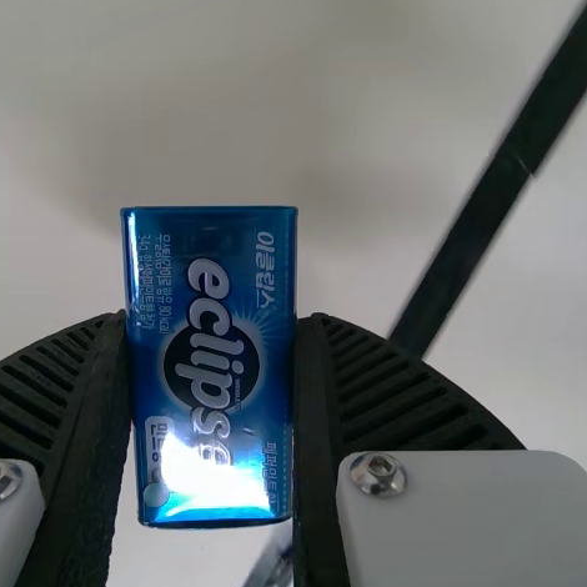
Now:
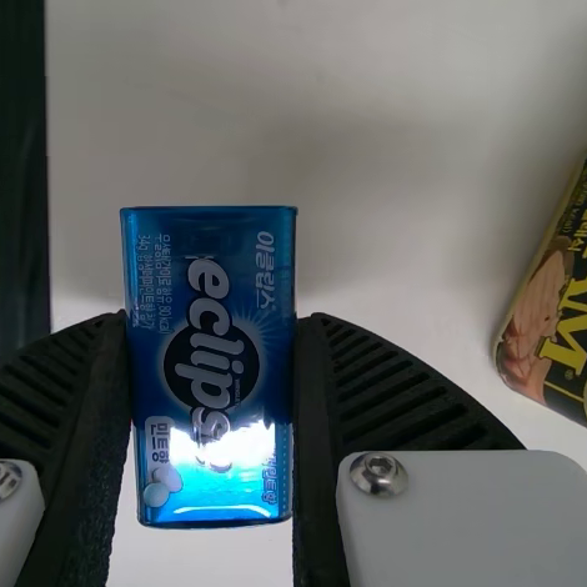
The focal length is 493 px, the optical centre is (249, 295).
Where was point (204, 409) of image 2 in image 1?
moved
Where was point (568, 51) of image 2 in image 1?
out of view
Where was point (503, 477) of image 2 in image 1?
on the gripper
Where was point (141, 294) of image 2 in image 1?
moved
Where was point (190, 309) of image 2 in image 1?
moved
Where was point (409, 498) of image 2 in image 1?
on the gripper
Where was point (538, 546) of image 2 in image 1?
on the gripper
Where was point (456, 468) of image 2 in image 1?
on the gripper
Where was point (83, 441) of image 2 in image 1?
on the gripper
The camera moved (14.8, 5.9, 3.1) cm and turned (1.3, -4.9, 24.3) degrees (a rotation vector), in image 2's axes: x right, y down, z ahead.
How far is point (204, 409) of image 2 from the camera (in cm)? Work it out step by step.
In image 1: it moved, so can't triangulate
Depth by eye ≈ 10.6 cm
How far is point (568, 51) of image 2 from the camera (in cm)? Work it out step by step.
In image 1: out of view, so can't triangulate
Depth by eye ≈ 15.2 cm
